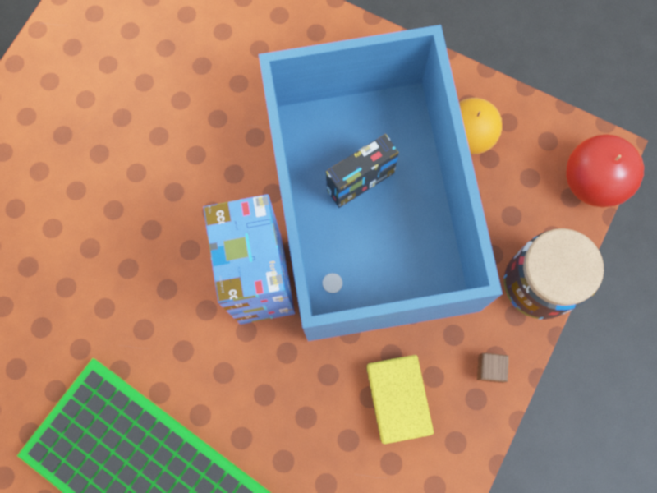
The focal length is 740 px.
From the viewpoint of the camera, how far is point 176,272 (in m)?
0.864

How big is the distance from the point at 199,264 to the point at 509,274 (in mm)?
356

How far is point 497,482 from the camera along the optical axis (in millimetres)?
1639

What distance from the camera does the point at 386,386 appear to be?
802mm

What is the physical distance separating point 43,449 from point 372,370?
0.369 metres

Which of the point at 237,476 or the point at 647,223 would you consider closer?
the point at 237,476

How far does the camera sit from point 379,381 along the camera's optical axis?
0.804 m

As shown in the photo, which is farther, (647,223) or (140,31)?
(647,223)

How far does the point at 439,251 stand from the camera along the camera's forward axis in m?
0.862

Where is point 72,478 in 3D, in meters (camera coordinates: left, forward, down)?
(0.276, 0.795, 0.250)

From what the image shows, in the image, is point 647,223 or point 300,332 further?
point 647,223

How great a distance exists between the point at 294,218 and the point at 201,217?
6.79 inches

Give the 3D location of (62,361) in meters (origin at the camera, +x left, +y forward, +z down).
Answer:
(0.304, 0.841, 0.132)

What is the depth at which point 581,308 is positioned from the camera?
5.664 feet

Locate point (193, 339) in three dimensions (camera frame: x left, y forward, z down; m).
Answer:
(0.155, 0.845, 0.107)

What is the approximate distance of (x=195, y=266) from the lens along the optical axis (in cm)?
86.5

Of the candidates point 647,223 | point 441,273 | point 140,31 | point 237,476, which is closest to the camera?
point 237,476

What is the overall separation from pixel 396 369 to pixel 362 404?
59 mm

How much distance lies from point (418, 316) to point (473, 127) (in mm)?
225

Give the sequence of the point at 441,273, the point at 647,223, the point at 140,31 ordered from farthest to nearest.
1. the point at 647,223
2. the point at 140,31
3. the point at 441,273

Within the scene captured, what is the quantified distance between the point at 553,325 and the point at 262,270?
1.167 ft

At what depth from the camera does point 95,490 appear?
0.792 metres

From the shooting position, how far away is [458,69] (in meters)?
0.918
